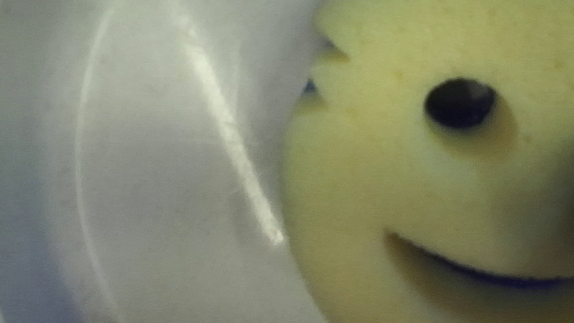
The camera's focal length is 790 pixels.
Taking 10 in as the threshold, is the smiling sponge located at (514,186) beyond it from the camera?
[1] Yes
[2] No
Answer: [2]
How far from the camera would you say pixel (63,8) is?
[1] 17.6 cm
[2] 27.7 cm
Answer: [1]
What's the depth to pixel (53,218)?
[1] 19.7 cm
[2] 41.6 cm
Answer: [1]
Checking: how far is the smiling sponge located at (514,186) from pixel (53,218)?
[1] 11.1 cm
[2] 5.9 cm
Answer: [1]
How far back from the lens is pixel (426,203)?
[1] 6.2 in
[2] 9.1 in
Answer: [1]
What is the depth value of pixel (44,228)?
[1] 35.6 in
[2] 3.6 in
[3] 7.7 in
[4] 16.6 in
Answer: [3]
